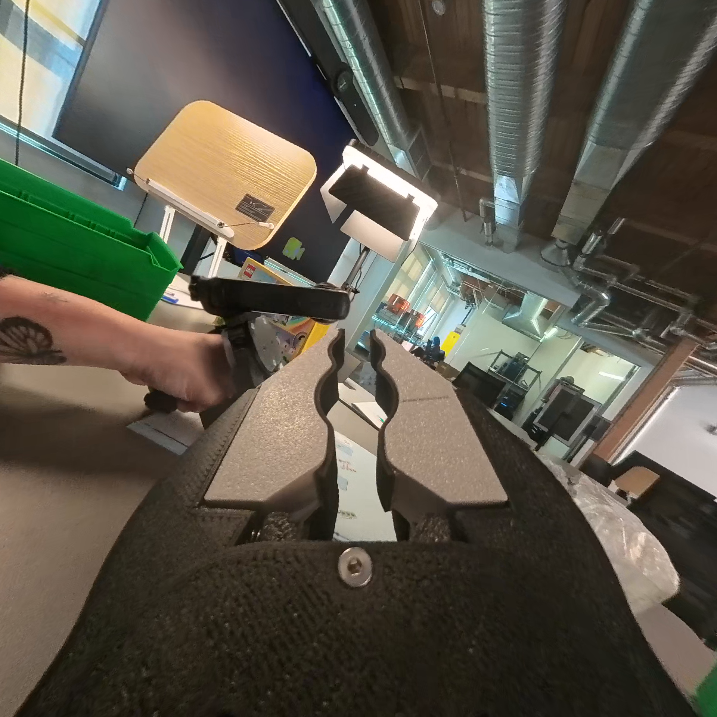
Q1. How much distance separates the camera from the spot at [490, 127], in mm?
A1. Roughly 2543 mm from the viewpoint.

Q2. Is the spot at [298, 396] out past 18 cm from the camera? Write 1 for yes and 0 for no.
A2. 0

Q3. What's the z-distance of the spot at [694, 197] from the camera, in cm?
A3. Its depth is about 290.9 cm.

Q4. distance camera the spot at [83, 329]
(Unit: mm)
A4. Looks like 210 mm.

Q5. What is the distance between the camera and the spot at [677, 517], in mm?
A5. I'd estimate 1416 mm.

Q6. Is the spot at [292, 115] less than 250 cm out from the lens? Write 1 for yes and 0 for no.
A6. 1

